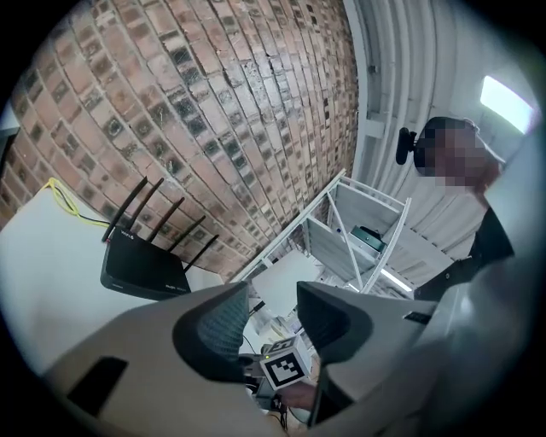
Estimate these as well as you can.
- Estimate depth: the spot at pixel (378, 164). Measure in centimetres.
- ~121.4 centimetres
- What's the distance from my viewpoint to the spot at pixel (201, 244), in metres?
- ~0.535 metres
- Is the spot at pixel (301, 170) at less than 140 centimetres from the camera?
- Yes
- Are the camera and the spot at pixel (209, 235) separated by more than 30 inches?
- No
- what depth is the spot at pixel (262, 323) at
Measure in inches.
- ~34.7 inches
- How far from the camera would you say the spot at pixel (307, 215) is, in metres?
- ~0.943 metres
